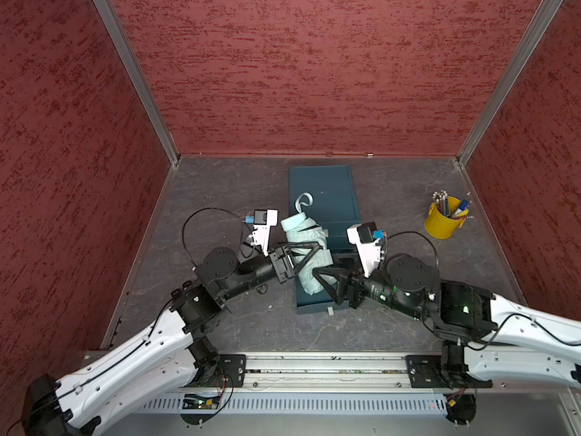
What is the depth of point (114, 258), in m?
0.888
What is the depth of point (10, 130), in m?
0.575
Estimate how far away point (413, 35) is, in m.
0.884
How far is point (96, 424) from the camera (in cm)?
46.3
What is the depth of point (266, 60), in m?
0.946
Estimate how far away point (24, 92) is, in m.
0.600
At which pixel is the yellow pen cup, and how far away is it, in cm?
(453, 203), 97.7 cm
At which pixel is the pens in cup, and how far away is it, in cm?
(441, 197), 89.4 cm
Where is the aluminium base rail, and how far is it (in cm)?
(222, 371), 74.9 cm
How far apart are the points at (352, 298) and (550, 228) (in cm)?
66.7
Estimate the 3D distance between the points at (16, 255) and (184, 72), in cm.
66.2
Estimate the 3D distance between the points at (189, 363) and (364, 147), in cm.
93.5
